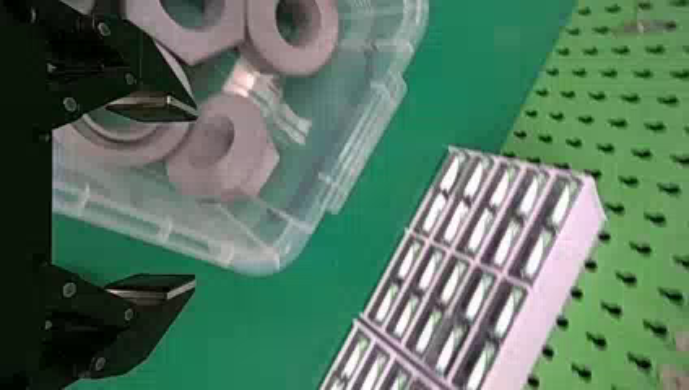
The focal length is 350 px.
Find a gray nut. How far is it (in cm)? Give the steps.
Location: (223, 163)
Edges: (200, 197), (256, 108)
Apparent size = √((256 − 200)² + (197 − 108)²) = 105 px
Actual size ≈ 9.0 cm
Distance from the camera = focal length × actual size ÷ apparent size = 350 × 9.0 ÷ 105 = 30.0 cm
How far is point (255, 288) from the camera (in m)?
0.448
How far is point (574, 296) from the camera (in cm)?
55.3
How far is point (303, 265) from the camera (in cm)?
48.6
